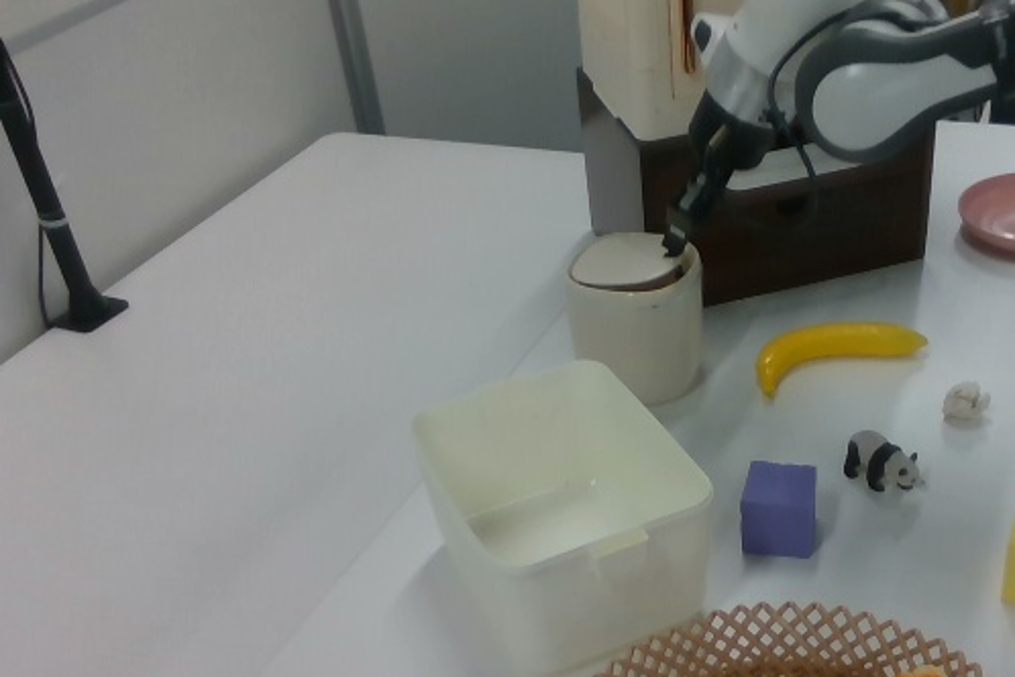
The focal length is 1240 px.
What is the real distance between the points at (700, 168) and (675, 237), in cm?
9.9
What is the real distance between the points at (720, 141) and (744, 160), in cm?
2.9
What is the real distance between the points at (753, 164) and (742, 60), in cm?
10.6
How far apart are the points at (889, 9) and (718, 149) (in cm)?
19.6
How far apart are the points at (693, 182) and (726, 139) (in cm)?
5.3
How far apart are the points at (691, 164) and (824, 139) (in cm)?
20.3
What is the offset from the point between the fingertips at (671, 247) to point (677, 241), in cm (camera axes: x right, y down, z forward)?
0.6, -0.2, -2.4
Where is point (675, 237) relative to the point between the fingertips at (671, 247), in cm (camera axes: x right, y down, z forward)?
0.4, -0.6, -2.6
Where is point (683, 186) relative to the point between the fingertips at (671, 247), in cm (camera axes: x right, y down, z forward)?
1.0, -4.6, -6.7
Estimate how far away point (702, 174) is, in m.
1.117
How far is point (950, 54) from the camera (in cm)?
89.5
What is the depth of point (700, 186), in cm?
112.0
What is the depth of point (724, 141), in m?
1.088
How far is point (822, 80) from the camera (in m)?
0.932
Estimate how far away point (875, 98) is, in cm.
91.9
